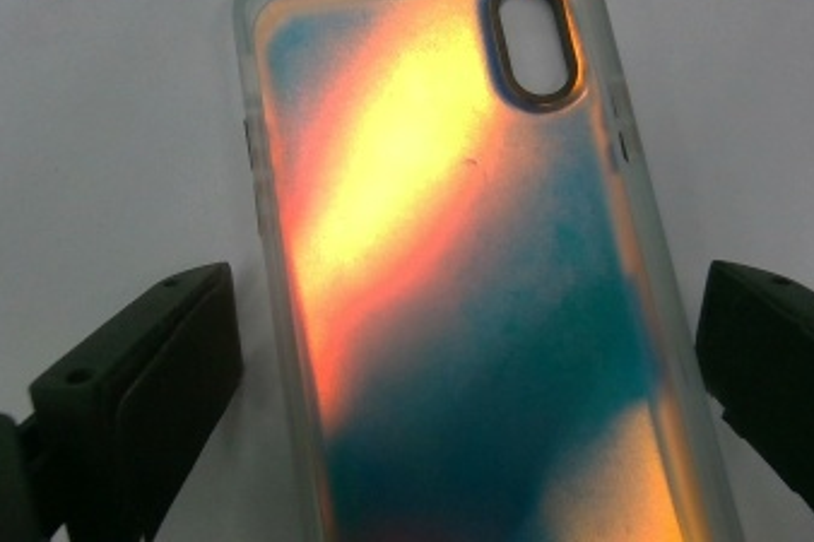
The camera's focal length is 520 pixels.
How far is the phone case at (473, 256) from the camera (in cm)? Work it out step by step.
Actual size ≈ 8.0 cm
Edges: (271, 288), (659, 228)
Size in the image = √((659 − 271)² + (288 − 228)²) = 393 px
Distance from the camera = focal length × actual size / size in the image = 520 × 8.0 / 393 = 10.6 cm
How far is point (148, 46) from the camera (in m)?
0.108
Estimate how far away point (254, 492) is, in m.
0.094
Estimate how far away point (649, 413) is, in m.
0.102
